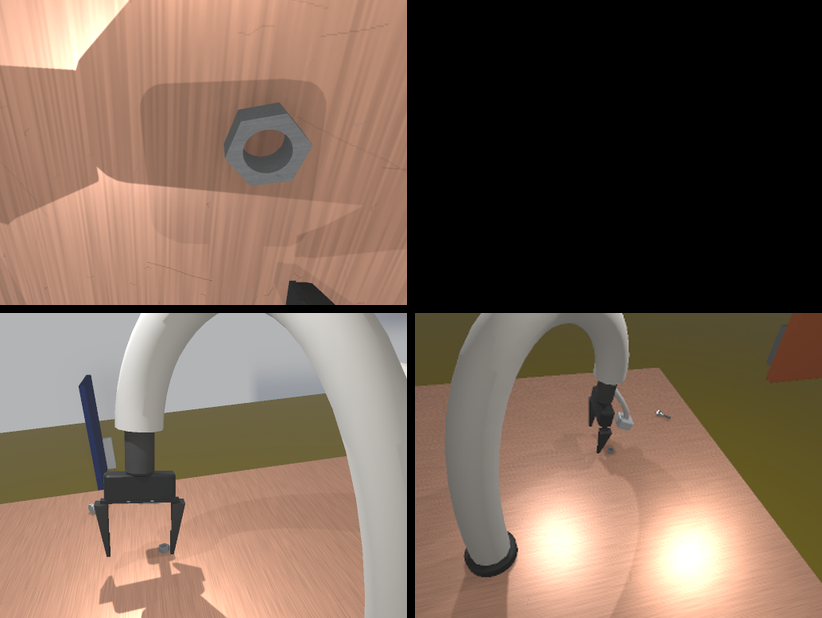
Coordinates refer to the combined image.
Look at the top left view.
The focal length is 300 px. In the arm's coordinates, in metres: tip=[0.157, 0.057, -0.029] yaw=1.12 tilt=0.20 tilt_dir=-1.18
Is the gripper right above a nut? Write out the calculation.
Nut: at (273, 162)
Going straight down, the gripper lands at: (125, 237)
Offset right in the picture ≈ 0.040 m
Offset up in the picture ≈ 0.030 m
Picture right, in the arm's axes = (cos(yaw), sin(yaw)) = (cos(1.12), sin(1.12)) = (0.436, 0.900)
Picture up, in the arm's axes = (-sin(yaw), cos(yaw)) = (-0.900, 0.436)
Move = offset right × picture right + offset up × picture up = 0.040 × (0.436, 0.900) + 0.030 × (-0.900, 0.436) = (-0.010, 0.049) m
New position = tip + move = (0.157, 0.057) + (-0.010, 0.049) = (0.147, 0.106) m
Distance to move = √((-0.010)² + 0.049²) = 0.050 m
Lined up (within 0.02 m)? 0.050 ≥ 0.02, so no
